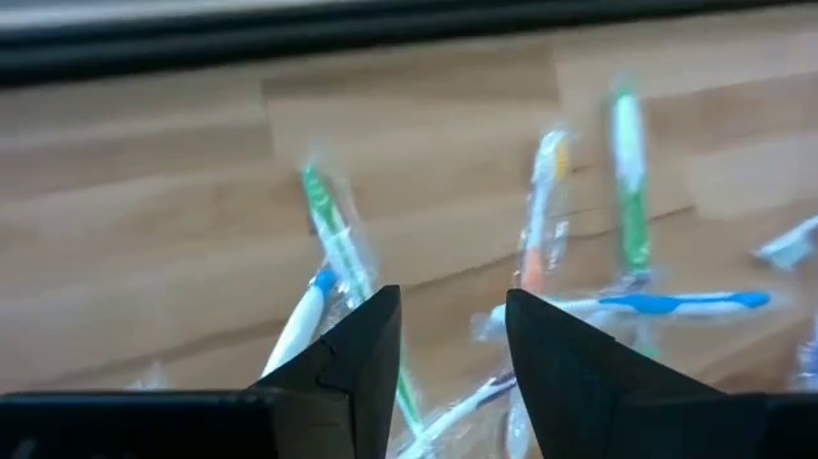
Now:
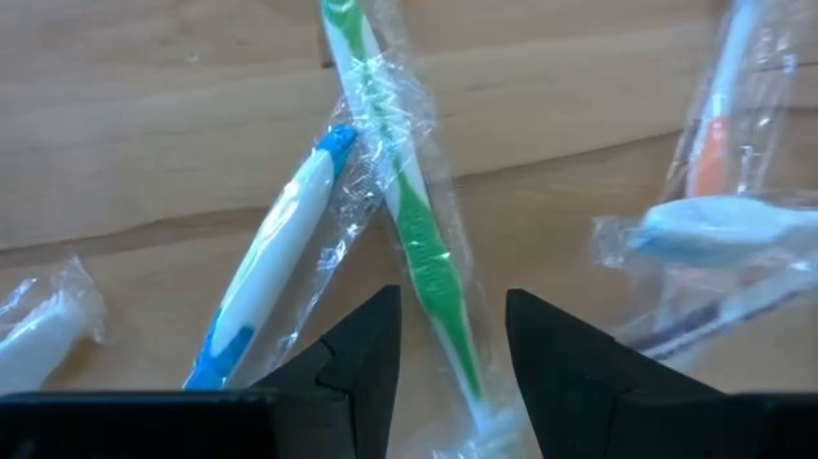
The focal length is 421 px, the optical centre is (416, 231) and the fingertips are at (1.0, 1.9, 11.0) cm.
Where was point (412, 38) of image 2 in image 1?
[362, 215]
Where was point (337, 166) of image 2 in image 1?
[325, 296]
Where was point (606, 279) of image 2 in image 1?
[478, 349]
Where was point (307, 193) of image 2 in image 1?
[308, 311]
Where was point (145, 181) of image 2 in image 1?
[202, 310]
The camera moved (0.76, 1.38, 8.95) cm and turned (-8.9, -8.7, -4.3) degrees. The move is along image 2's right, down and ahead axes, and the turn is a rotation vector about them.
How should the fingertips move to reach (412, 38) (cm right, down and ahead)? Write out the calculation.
Match in image 1: (362, 215)
Lens distortion: small
Corrected for the turn = (362, 215) rotated by (8.9, 8.7, 4.3) degrees = (430, 147)
Disparity in y = 147 - 38 = 109 px
Pixels from centre = 147 - 231 = -84 px
Depth = (focal length * move down - pixels from centre * move ahead) / disparity = (421 * 1.38 - (-84) * 8.95) / 109 = (580.98 - (-751.8)) / 109 = 1332.78 / 109 = 12.2 cm
Right of the camera = (x - centre x) * depth / focal length = (412 - 416) * 12.2 / 421 = -0.1 cm
Down from the camera = (y - centre y) * depth / focal length = (38 - 231) * 12.2 / 421 = -5.6 cm
Offset = (right, down, depth) - fingertips = (-0.1, -5.6, 12.2) - (1.0, 1.9, 11.0) = (-1.1, -7.5, 1.2) cm
Between the fingers? no
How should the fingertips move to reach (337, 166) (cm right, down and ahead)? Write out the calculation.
Match in image 1: (325, 296)
Lens distortion: small
Corrected for the turn = (325, 296) rotated by (8.9, 8.7, 4.3) degrees = (389, 225)
Disparity in y = 225 - 166 = 59 px
Pixels from centre = 225 - 231 = -6 px
Depth = (focal length * move down - pixels from centre * move ahead) / disparity = (421 * 1.38 - (-6) * 8.95) / 59 = (580.98 - (-53.7)) / 59 = 634.68 / 59 = 10.8 cm
Right of the camera = (x - centre x) * depth / focal length = (337 - 416) * 10.8 / 421 = -2.0 cm
Down from the camera = (y - centre y) * depth / focal length = (166 - 231) * 10.8 / 421 = -1.7 cm
Offset = (right, down, depth) - fingertips = (-2.0, -1.7, 10.8) - (1.0, 1.9, 11.0) = (-3.0, -3.6, -0.2) cm
Between the fingers? no
